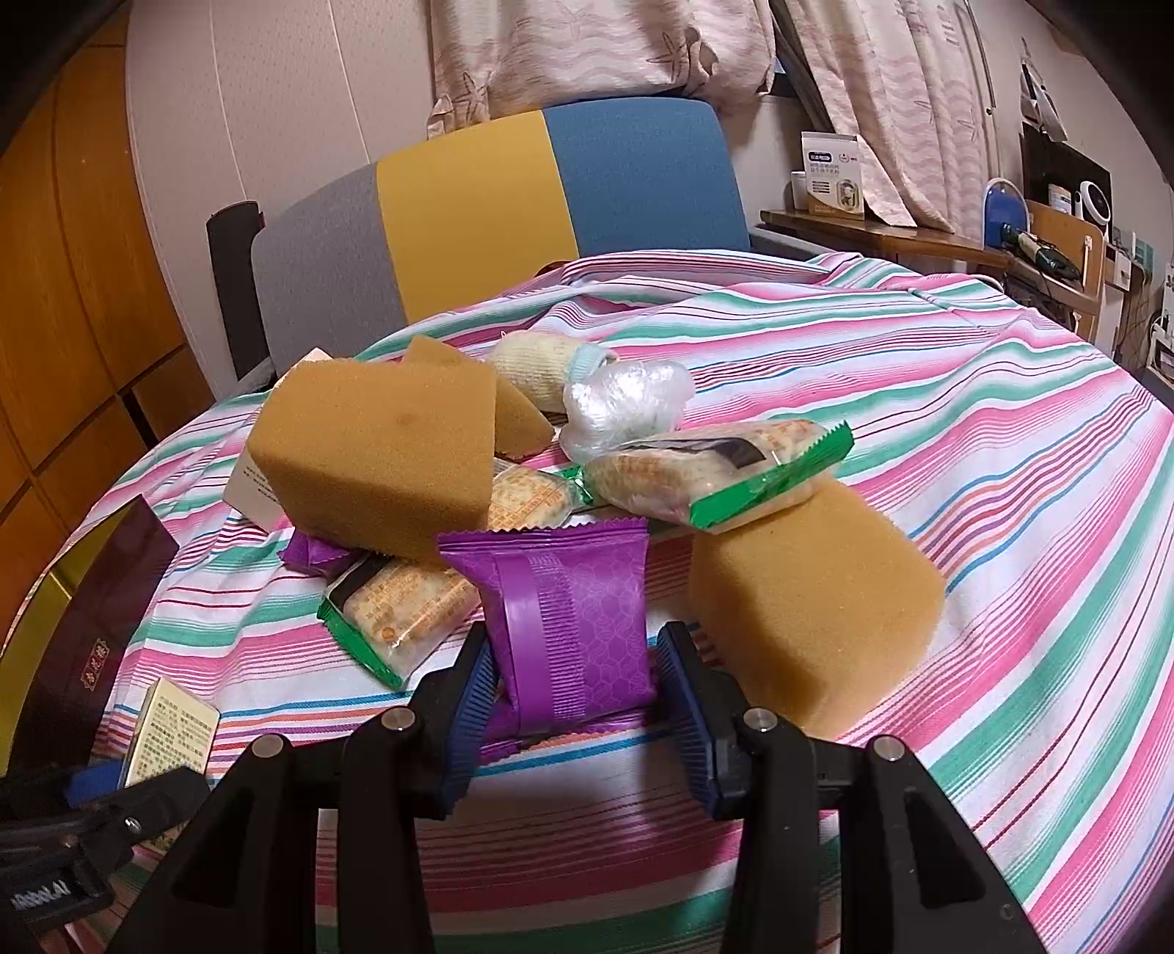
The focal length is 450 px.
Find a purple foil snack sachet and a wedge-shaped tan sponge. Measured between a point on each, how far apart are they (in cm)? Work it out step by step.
Purple foil snack sachet: pixel (564, 591), depth ≈ 9.8 cm
Wedge-shaped tan sponge: pixel (368, 455), depth ≈ 11.5 cm
Difference in the image plane ≈ 6.4 cm
Depth difference = 11.5 - 9.8 = 1.7 cm
Total distance = sqrt(difference in the image plane^2 + depth difference^2) = sqrt(6.4^2 + 1.7^2) = 6.6 cm
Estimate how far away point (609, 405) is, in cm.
19.4
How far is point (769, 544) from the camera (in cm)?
10.5
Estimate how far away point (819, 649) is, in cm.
8.0
